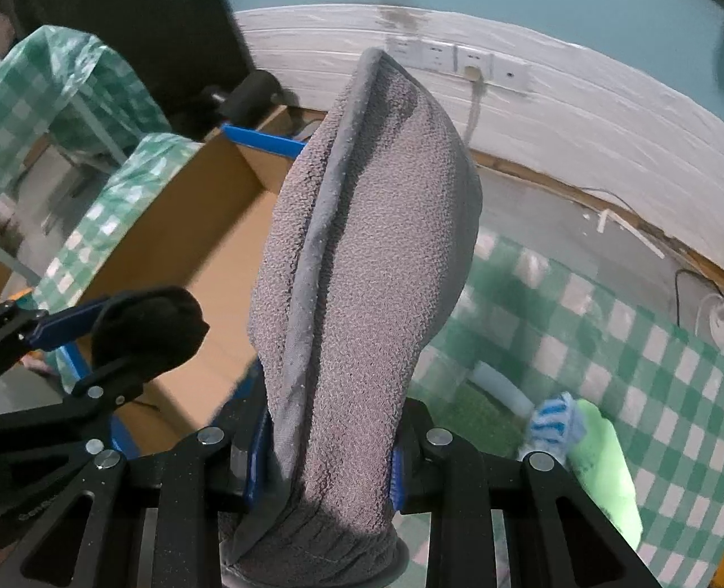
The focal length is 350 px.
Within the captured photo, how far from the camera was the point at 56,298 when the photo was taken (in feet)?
1.392

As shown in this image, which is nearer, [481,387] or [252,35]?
[481,387]

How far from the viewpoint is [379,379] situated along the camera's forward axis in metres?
0.086

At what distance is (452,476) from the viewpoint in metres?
0.066

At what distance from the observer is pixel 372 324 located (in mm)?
88

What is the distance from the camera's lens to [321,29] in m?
0.714

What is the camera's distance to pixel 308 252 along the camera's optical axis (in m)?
0.088

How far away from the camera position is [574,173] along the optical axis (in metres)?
0.733

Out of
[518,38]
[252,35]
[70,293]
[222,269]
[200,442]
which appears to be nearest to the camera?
[200,442]

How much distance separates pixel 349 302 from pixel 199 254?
0.372 meters

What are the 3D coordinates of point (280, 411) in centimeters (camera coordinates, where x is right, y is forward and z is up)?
(-2.0, 8.5, -3.1)

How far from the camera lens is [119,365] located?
0.128m

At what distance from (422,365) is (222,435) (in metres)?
0.252

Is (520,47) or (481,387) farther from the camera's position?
(520,47)

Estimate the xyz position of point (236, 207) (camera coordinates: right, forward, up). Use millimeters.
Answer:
(-160, 418, 112)

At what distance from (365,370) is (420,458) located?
2.6 cm

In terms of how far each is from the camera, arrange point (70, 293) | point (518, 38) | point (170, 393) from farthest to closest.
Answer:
1. point (518, 38)
2. point (70, 293)
3. point (170, 393)

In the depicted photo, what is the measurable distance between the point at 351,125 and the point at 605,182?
2.951 ft

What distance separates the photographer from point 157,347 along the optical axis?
148 mm

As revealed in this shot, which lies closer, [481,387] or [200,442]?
[200,442]

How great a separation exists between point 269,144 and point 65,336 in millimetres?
266

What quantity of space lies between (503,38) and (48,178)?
2326mm

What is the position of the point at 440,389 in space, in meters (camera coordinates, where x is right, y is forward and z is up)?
(0.072, 0.302, -0.086)
